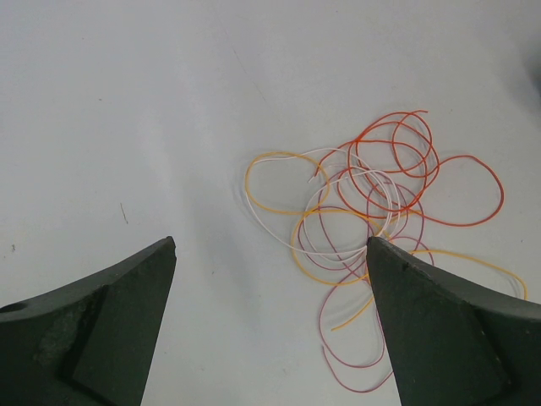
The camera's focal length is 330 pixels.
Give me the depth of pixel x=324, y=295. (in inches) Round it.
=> Around 13 in.
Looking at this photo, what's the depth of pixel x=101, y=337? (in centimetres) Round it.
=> 9 cm or so.
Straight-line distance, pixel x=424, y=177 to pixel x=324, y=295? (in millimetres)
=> Around 163 mm, point to point.
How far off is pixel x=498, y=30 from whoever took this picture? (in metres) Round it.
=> It's about 0.36 m away.
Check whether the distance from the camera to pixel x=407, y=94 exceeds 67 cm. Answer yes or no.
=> No
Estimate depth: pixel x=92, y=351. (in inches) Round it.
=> Estimated at 3 in.
